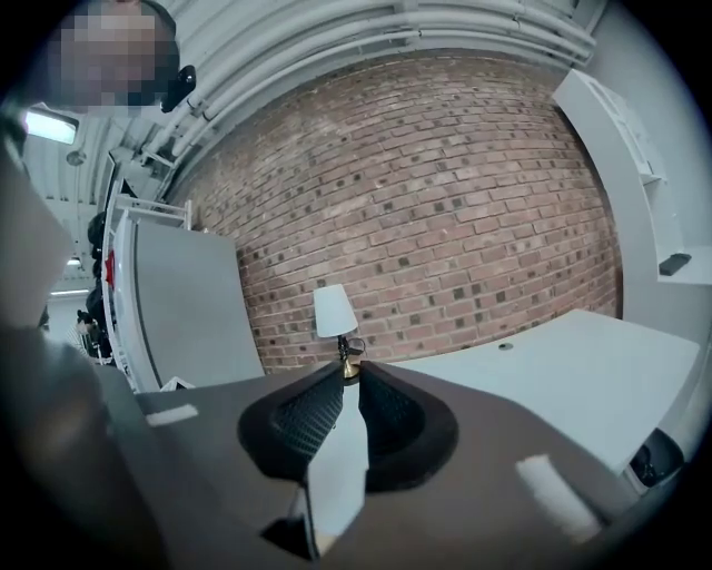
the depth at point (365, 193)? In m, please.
0.671

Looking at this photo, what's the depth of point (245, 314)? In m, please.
0.761

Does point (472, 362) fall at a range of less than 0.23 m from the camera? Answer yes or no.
No

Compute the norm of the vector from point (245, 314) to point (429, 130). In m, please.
1.254

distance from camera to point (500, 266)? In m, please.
0.549

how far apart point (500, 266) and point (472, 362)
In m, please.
0.386

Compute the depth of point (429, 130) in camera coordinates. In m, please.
0.582

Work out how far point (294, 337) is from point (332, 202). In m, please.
0.669

